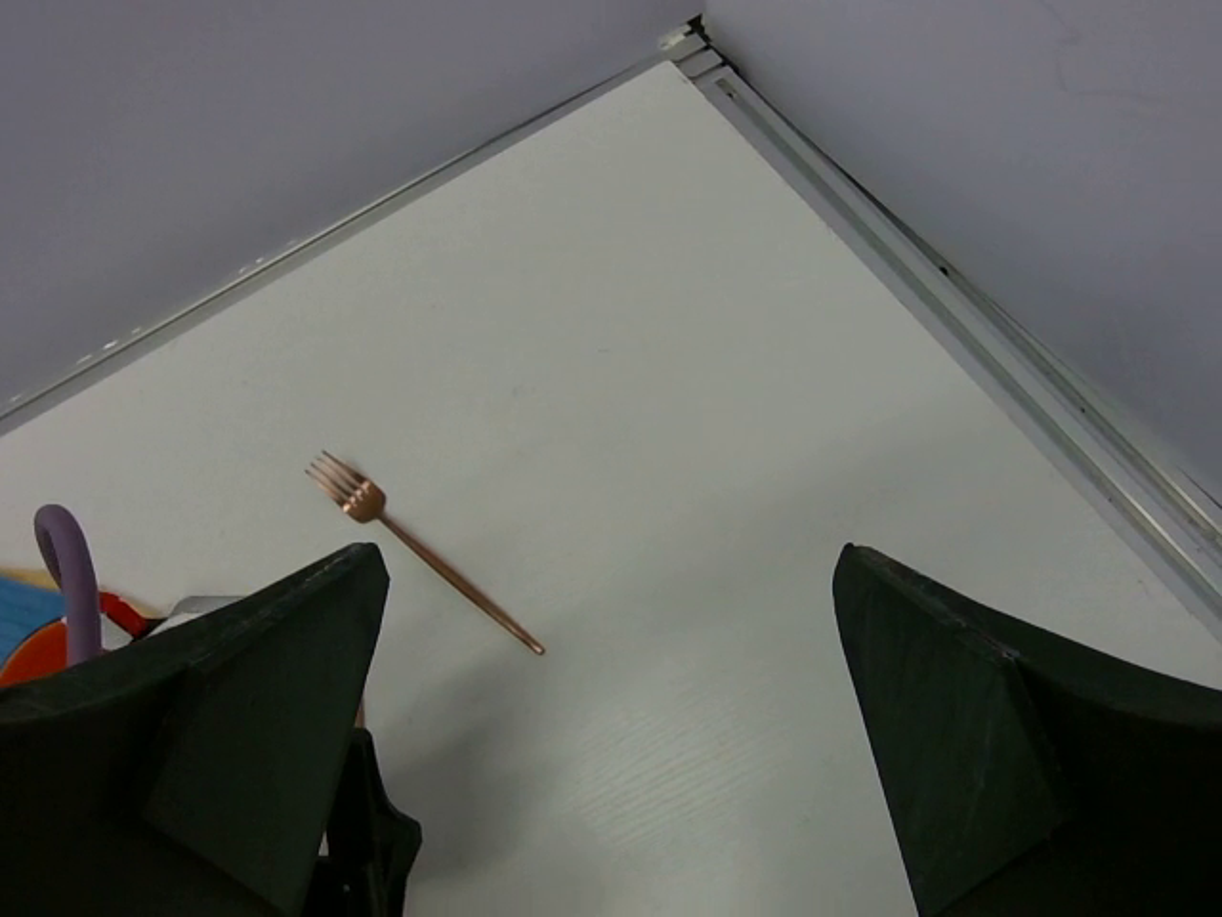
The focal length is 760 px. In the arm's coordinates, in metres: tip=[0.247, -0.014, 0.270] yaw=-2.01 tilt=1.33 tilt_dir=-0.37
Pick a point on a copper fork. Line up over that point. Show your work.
Copper fork: at (346, 486)
Spot straight below the gripper: (746, 728)
Error right in the image ≈ -0.261 m
Error up in the image ≈ 0.165 m
Image right, in the arm's axes = (cos(yaw), sin(yaw)) = (cos(-2.01), sin(-2.01)) = (-0.425, -0.905)
Image up, in the arm's axes = (-sin(yaw), cos(yaw)) = (0.905, -0.425)
Move = error right * image right + error up * image up = -0.261 * (-0.425, -0.905) + 0.165 * (0.905, -0.425) = (0.260, 0.166) m
Target = tip + move = (0.247, -0.014) + (0.260, 0.166) = (0.507, 0.152) m
Length of the move = sqrt(0.260^2 + 0.166^2) = 0.308 m
Lined up before moving (within 0.02 m)? 0.308 >= 0.02, so no
